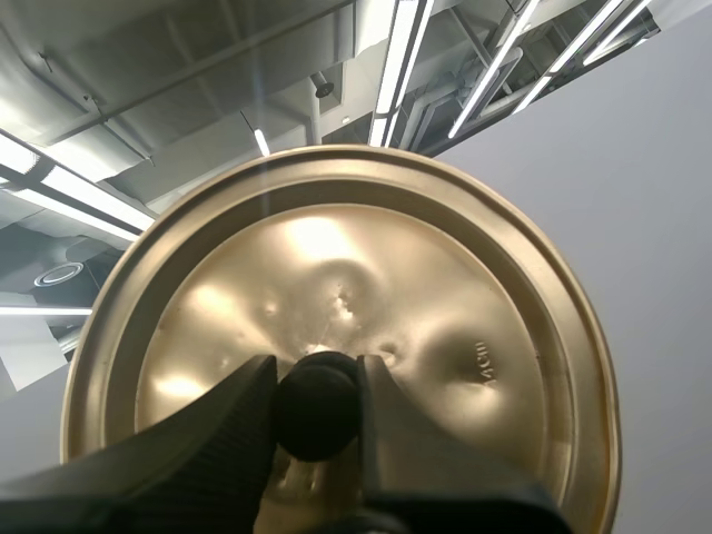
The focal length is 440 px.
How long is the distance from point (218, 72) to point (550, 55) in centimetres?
282.9

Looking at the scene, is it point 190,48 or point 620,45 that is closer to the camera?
point 190,48

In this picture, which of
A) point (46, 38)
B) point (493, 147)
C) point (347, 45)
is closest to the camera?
point (493, 147)

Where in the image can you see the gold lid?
(445, 289)

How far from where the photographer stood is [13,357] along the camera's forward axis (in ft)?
6.877

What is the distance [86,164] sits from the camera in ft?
6.994

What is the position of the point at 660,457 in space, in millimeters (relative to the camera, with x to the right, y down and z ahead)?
(341, 225, 491)

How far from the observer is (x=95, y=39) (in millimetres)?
1590

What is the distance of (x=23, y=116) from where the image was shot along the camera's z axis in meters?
1.749

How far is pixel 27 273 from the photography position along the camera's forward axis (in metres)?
2.366

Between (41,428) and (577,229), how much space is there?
87.0 centimetres

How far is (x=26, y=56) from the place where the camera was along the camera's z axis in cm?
154.3

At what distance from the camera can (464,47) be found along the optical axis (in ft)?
9.648

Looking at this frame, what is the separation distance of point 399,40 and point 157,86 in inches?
49.78

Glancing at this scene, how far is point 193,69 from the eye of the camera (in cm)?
191.8

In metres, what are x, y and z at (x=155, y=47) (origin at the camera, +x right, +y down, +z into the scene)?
(-0.829, -0.859, 1.727)

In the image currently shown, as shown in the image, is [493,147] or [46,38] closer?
[493,147]

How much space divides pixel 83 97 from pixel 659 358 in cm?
213.8
